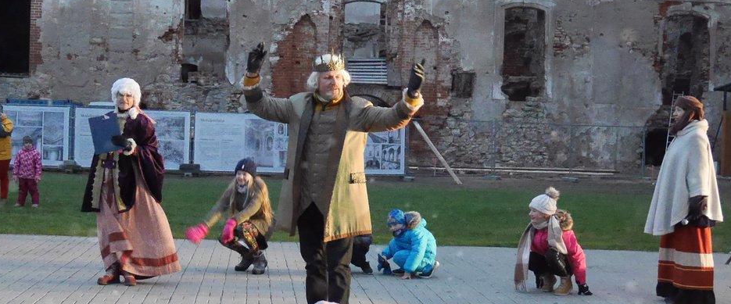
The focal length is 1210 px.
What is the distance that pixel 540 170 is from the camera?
37191mm

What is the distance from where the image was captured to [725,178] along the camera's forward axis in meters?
35.5

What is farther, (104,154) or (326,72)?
(104,154)

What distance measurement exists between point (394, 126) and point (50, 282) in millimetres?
4964

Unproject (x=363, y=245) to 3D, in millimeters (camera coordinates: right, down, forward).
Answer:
(-18, 984, 12661)

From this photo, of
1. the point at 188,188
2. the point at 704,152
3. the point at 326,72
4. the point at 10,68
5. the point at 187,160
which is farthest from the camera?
the point at 10,68

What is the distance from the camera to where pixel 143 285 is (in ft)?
36.8

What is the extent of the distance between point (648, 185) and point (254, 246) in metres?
23.0

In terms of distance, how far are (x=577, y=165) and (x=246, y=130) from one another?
11.2m

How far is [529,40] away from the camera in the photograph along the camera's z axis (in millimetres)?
40787

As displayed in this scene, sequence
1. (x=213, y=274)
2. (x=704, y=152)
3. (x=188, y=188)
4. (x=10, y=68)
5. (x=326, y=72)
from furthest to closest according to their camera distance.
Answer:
(x=10, y=68), (x=188, y=188), (x=213, y=274), (x=704, y=152), (x=326, y=72)

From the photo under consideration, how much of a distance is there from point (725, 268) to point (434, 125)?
77.1 ft

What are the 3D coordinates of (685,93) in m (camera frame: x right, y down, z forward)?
(10.51, -1.91, 40.51)

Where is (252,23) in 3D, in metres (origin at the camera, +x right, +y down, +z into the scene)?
(-3.43, -3.89, 36.86)

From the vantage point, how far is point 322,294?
7909 mm

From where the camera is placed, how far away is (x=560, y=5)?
37.9 metres

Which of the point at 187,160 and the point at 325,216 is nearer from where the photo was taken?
the point at 325,216

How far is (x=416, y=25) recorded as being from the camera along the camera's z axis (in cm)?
3738

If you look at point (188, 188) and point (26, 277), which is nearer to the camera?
point (26, 277)

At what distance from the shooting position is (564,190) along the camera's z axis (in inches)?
1210

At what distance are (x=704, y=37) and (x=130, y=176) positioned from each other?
31.1 metres

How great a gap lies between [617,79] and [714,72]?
10.6 ft

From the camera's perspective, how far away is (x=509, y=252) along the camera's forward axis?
1537 centimetres
